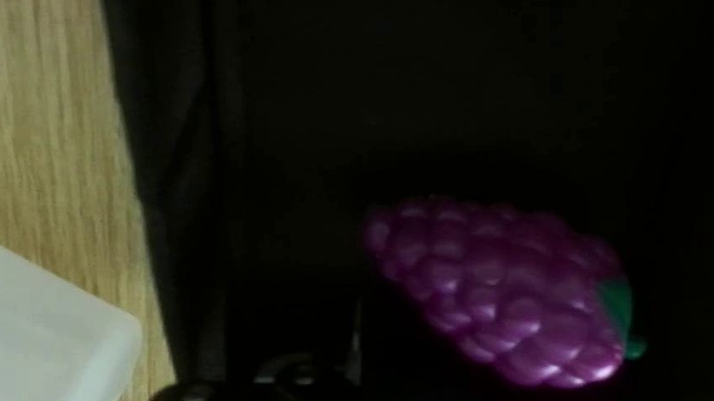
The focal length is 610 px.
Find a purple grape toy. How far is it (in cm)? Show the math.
Pixel: (514, 283)
Opposite edges: (388, 278), (630, 311)
Span in pixels = √((630 - 388)² + (311 - 278)²) = 244 px
Physical span ≈ 6.4 cm
Distance = focal length × physical span / span in pixels = 610 × 6.4 / 244 = 16.0 cm
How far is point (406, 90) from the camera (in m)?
0.16
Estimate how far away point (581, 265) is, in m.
0.16
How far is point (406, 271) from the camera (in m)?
0.16
